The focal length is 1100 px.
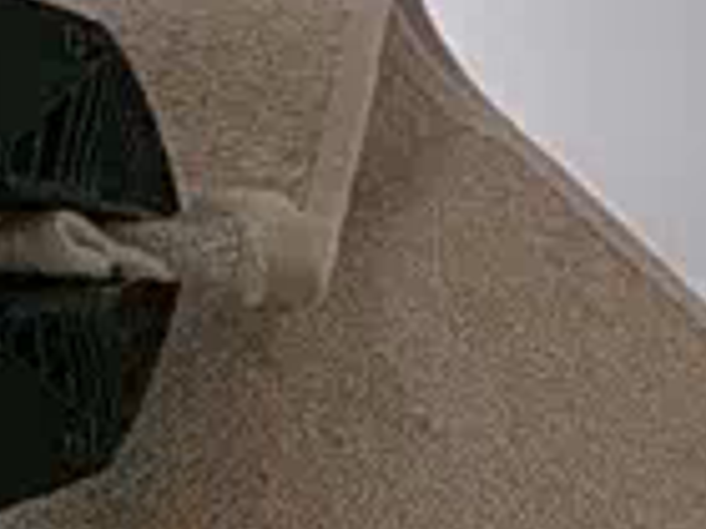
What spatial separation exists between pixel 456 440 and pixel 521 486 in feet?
0.06

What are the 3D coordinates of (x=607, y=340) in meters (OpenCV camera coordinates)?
(0.063, 0.019, 0.263)

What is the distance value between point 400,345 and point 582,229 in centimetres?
6.3

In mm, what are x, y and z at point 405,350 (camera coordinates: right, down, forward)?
(13, 19, 247)

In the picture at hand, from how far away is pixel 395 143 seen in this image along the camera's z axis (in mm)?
271

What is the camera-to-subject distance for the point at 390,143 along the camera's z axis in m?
0.27

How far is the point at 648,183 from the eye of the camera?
30.9 cm

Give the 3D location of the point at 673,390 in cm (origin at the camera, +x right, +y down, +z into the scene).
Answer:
(7.8, 3.1, 25.8)

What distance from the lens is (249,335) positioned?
241mm

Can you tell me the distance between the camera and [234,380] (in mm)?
236

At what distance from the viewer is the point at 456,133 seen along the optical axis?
279mm

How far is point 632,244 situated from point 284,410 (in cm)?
10.3

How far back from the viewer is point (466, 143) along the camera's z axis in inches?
11.03

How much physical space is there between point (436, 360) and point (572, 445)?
3.7cm

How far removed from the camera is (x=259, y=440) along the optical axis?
231 mm

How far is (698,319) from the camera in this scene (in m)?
0.27
